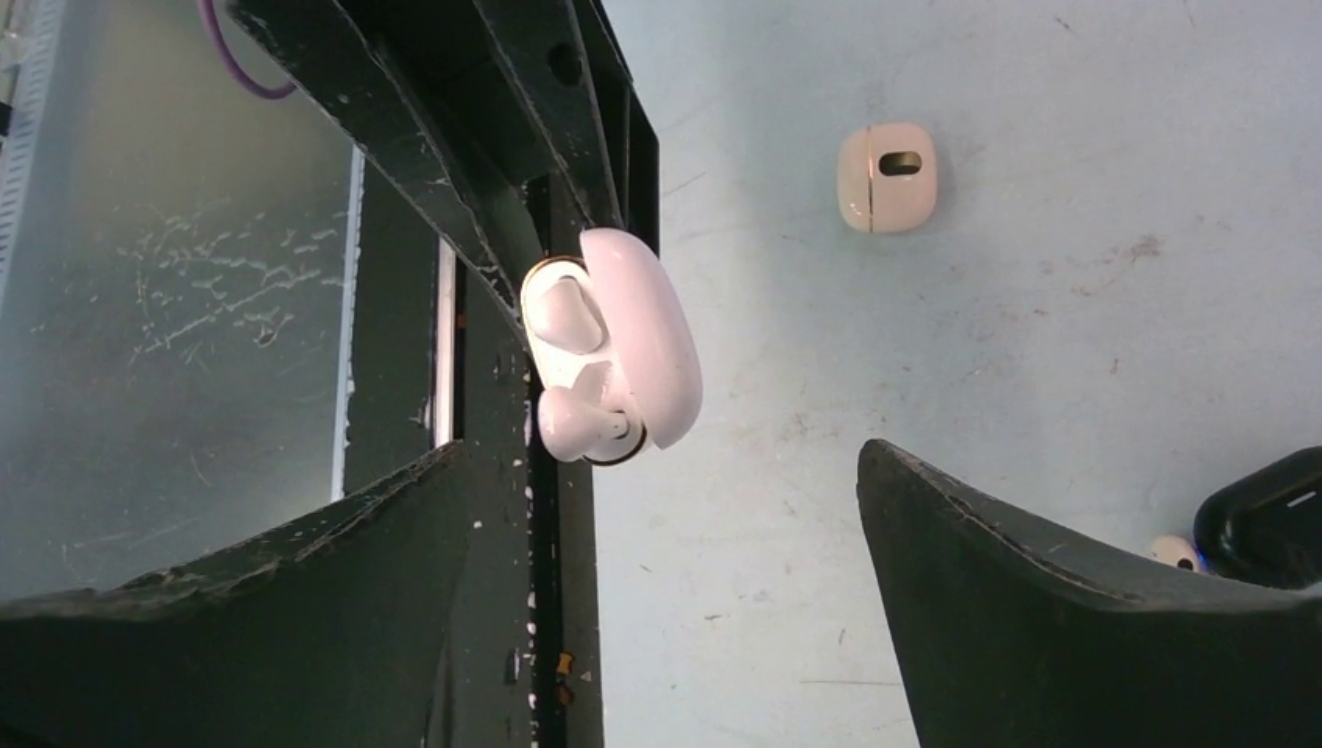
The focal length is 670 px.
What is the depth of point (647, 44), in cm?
40.1
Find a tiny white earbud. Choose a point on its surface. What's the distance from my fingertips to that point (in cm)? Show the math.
Where the fingertips would meet: pixel (663, 456), depth ≈ 14.9 cm
Tiny white earbud: pixel (576, 424), depth ≈ 15.3 cm
Forward = object depth − fingertip depth = 15.3 − 14.9 = 0.4 cm
Right of the fingertips ≈ -2.0 cm
Down from the fingertips ≈ -0.7 cm
Distance = √(forward² + right² + down²) = √(0.4² + (-2.0)² + (-0.7)²) = 2.2 cm
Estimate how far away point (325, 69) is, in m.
0.14
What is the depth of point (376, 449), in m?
0.38
